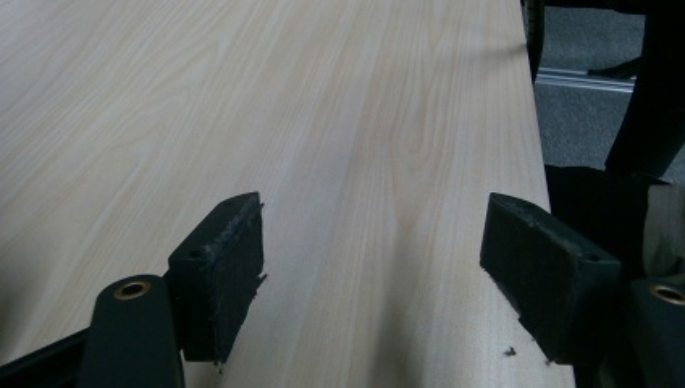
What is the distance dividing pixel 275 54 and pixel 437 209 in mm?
176

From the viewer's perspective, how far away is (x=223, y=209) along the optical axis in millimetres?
91

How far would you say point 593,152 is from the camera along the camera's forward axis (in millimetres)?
1016

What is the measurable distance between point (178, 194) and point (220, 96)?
0.084m

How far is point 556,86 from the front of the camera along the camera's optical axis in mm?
1175

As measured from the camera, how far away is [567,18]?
1.354 metres

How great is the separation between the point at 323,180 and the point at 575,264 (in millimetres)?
140

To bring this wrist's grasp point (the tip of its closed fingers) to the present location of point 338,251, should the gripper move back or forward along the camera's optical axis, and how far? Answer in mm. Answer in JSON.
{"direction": "forward", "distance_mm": 56}

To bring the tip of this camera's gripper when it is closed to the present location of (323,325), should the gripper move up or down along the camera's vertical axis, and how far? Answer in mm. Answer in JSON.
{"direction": "down", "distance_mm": 49}

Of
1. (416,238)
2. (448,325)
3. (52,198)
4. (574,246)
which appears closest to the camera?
(574,246)

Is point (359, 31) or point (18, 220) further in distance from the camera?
point (359, 31)

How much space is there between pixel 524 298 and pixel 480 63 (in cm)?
20.8

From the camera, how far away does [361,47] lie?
267 mm

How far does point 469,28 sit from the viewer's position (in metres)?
0.274

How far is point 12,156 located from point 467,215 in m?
0.276

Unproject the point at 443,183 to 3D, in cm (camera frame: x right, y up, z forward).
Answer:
(5.4, 0.6, 18.9)

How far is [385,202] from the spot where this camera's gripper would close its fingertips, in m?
0.072

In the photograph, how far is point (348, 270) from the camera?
163 mm

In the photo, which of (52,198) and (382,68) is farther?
(382,68)

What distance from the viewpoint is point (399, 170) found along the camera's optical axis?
19.6 cm

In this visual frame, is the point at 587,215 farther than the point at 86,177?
Yes

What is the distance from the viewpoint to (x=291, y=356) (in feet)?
0.470

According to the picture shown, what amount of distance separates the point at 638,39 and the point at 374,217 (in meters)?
1.603

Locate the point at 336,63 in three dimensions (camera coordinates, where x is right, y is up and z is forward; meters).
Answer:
(-0.004, 0.096, 0.257)

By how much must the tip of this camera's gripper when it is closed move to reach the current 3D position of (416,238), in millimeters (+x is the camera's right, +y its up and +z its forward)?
(26, -14, 58)

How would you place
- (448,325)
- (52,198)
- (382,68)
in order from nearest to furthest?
(448,325)
(52,198)
(382,68)

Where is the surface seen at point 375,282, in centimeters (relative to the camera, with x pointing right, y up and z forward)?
(1.5, -4.0, 16.0)
